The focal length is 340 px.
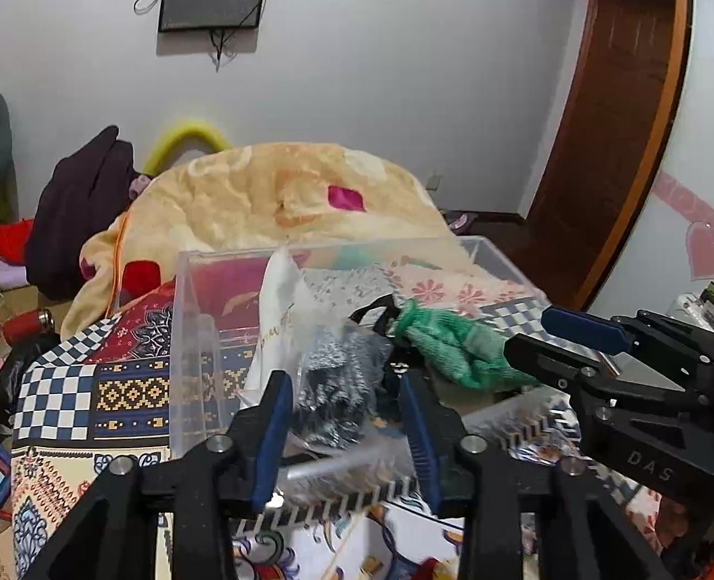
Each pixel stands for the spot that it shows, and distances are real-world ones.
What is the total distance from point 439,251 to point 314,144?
1.919 feet

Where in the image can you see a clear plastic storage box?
(193, 324)

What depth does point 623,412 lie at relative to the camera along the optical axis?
0.09 m

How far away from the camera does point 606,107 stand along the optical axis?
1397 millimetres

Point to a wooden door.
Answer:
(617, 121)

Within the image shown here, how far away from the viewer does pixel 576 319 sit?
170 millimetres

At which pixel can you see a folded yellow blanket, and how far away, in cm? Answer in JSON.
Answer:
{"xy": [265, 197], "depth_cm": 66.4}

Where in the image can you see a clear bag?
(333,385)

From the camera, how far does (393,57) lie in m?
1.30

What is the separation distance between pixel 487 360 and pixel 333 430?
9.8cm

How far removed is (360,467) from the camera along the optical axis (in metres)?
0.13

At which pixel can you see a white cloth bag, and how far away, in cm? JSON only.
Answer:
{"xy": [281, 313], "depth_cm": 19.2}

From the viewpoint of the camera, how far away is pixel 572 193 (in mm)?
1796

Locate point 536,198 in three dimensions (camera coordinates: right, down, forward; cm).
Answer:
(127.8, -65.1, 211.5)

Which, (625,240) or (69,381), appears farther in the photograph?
(625,240)

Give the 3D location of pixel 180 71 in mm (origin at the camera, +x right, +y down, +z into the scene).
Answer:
(-700, -880, 1011)

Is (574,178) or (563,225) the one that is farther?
(563,225)

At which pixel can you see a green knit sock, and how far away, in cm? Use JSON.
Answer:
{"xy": [451, 343], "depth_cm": 19.6}

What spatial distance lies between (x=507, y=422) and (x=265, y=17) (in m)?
1.50

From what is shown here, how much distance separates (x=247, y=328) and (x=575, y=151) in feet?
7.43

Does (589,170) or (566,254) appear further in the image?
(566,254)

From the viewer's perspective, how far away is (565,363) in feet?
0.45

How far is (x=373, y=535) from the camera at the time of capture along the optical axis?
0.16 metres
